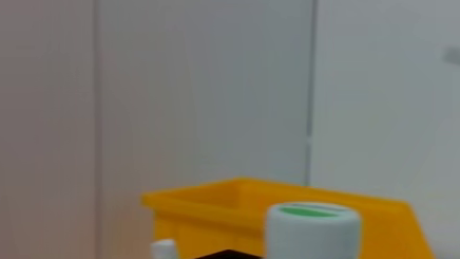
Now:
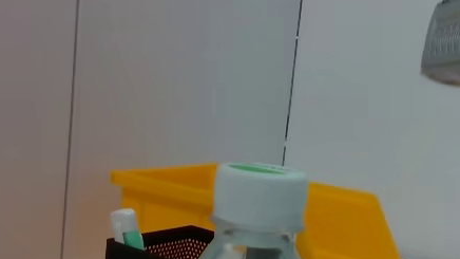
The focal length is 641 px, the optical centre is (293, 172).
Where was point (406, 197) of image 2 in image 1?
[436, 197]
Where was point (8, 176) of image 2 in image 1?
[43, 206]
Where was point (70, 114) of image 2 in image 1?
[99, 140]
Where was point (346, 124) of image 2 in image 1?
[370, 127]
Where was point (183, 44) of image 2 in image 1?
[204, 61]
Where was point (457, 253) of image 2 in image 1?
out of view
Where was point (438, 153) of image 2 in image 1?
out of view
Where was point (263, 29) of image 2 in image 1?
[282, 37]
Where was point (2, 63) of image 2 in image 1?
[31, 96]
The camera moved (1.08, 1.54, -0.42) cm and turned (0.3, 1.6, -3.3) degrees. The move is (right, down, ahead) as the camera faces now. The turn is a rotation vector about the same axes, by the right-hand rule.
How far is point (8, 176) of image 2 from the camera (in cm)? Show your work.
In image 1: (43, 206)
Lens distortion: small
Without the rotation = (43, 206) rotated by (-0.3, -1.6, 3.3) degrees = (20, 195)
Disparity in y = 195 - 176 = 19 px
Pixels from centre = 195 - 172 = 23 px
Depth = (focal length * move down - pixels from centre * move ahead) / disparity = (641 * 1.54 - 23 * (-0.42)) / 19 = (987.14 - (-9.66)) / 19 = 996.8 / 19 = 52.5 cm
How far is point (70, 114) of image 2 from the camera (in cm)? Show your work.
In image 1: (99, 140)
Lens distortion: small
Without the rotation = (99, 140) rotated by (-0.3, -1.6, 3.3) degrees = (81, 131)
Disparity in y = 131 - 114 = 17 px
Pixels from centre = 131 - 172 = -41 px
Depth = (focal length * move down - pixels from centre * move ahead) / disparity = (641 * 1.54 - (-41) * (-0.42)) / 17 = (987.14 - 17.22) / 17 = 969.92 / 17 = 57.1 cm
